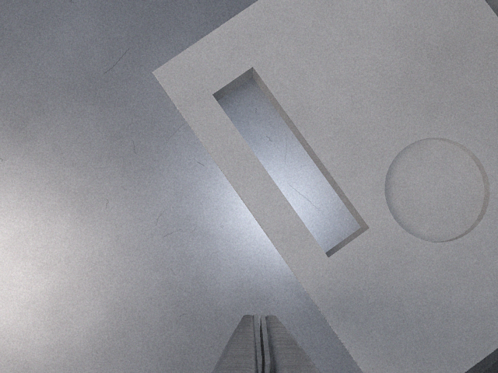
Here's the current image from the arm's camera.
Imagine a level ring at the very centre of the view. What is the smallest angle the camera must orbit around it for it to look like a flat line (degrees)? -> About 86 degrees
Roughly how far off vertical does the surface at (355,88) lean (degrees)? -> About 90 degrees
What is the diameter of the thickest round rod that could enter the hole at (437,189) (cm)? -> About 4 centimetres
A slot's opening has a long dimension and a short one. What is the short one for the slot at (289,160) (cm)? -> About 2 centimetres
